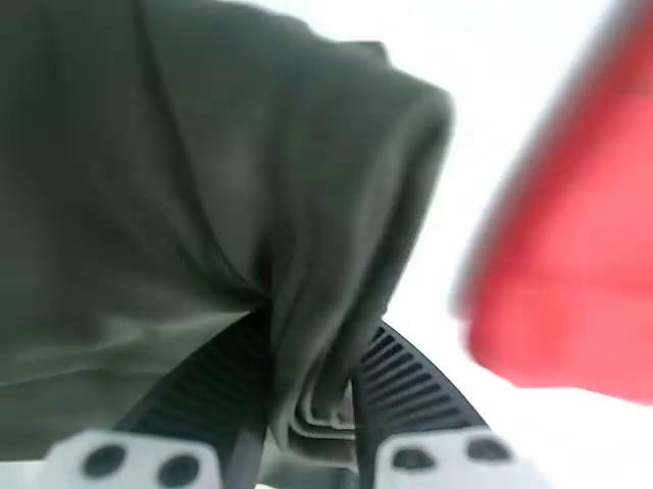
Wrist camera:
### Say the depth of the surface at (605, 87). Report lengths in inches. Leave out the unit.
4.0

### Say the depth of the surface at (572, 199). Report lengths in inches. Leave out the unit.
4.4

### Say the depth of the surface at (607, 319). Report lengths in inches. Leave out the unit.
4.8

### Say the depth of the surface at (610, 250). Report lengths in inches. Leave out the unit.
4.5

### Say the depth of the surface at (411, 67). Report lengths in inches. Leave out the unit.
4.4

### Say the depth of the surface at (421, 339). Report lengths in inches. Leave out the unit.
6.2

